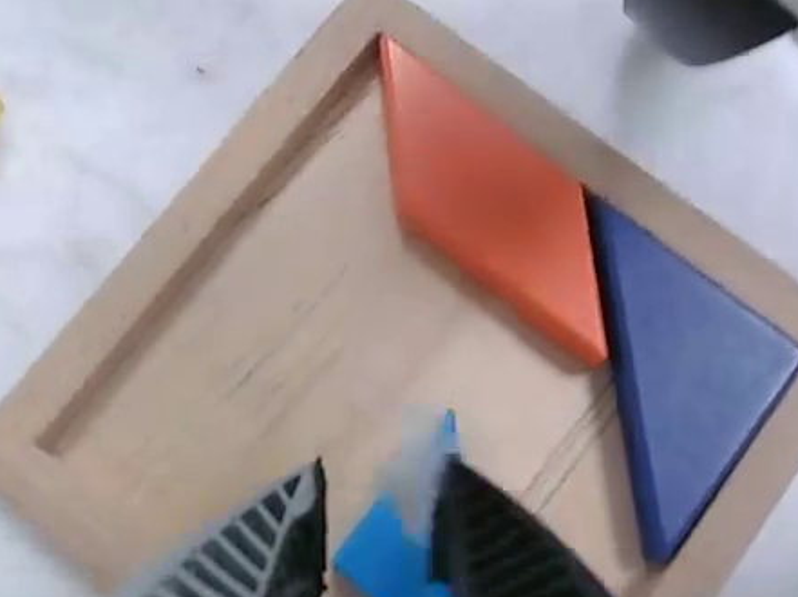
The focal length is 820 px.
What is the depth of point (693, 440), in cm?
14.7
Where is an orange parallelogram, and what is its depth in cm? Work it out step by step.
Pixel: (491, 201)
Opposite edges: (445, 260), (533, 149)
Size in pixels = sqrt((533 - 445)**2 + (260 - 149)**2) = 142 px
True size ~ 2.7 cm
Depth = focal length * true size / size in pixels = 820 * 2.7 / 142 = 15.6 cm
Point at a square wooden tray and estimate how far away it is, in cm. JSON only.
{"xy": [156, 265], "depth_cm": 15.9}
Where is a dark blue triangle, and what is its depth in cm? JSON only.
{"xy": [690, 364], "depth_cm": 15.0}
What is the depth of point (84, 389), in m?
0.15
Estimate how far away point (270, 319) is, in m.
0.16
